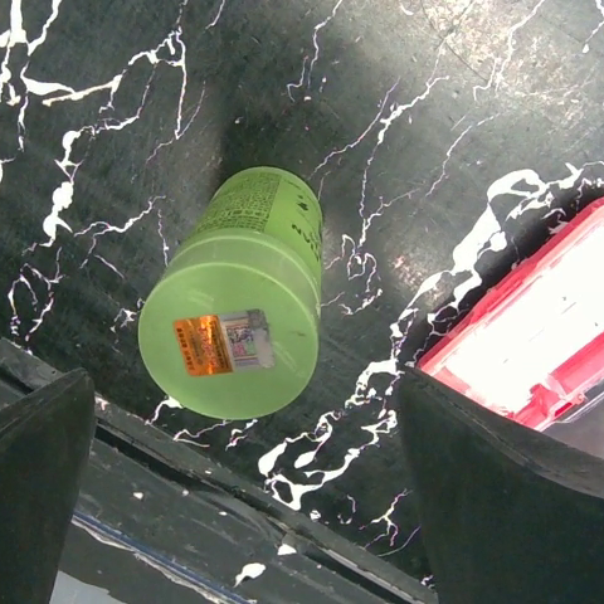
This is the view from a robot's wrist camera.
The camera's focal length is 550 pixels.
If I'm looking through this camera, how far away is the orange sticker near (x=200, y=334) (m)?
Approx. 0.146 m.
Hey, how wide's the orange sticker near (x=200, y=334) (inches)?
Approx. 0.5 in.
